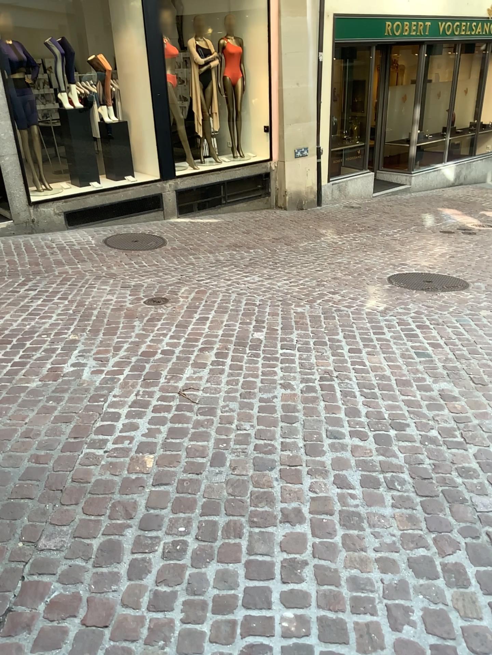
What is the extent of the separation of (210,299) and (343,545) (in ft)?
8.68

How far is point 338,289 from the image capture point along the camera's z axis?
4559 mm

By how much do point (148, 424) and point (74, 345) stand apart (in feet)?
3.55

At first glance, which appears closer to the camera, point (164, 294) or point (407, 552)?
point (407, 552)

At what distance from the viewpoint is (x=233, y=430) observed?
2.54 metres

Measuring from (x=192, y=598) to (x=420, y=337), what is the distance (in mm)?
2422

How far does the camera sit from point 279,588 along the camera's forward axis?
174 cm

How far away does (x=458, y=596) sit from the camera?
5.62 feet

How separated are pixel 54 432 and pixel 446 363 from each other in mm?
2199

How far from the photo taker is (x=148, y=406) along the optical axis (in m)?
2.71

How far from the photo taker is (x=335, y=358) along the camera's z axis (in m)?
3.28

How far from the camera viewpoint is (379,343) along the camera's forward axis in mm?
3506

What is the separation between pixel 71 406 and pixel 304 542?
1.38 meters

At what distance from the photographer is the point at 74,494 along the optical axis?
2133 millimetres

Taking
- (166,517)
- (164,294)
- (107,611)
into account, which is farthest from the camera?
(164,294)

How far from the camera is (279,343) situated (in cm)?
348

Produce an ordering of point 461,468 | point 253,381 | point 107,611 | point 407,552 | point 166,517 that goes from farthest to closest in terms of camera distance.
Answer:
point 253,381, point 461,468, point 166,517, point 407,552, point 107,611

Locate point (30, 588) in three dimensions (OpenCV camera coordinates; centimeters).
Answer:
(-70, 85, 177)

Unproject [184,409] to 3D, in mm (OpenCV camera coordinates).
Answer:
(-310, 416, 2701)

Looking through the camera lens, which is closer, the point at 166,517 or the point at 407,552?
the point at 407,552

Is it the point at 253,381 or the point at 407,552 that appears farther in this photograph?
the point at 253,381

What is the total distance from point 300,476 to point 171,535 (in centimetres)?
58

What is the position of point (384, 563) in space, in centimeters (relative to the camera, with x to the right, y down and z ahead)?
(46, 80, 183)
